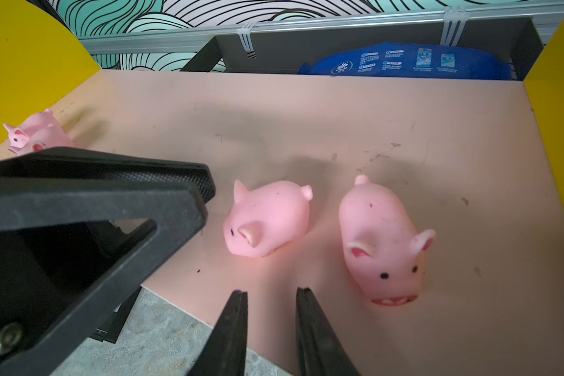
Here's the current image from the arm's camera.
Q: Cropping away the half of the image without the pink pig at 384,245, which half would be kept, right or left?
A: right
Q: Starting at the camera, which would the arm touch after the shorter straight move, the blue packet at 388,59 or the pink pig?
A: the pink pig
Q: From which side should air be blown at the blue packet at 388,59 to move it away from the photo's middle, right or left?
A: left
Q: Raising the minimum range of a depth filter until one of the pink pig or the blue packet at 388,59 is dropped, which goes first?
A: the pink pig
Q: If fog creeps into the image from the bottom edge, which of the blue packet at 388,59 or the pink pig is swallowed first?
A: the pink pig
